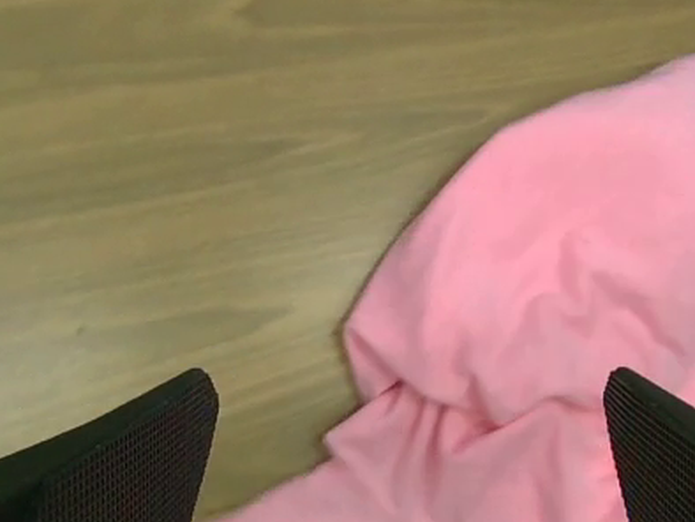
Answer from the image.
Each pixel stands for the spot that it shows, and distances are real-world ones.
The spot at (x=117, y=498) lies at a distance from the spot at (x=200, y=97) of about twenty-seven centimetres.
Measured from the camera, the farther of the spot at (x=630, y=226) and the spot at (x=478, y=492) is the spot at (x=630, y=226).
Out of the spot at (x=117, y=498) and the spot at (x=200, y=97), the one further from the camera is the spot at (x=200, y=97).
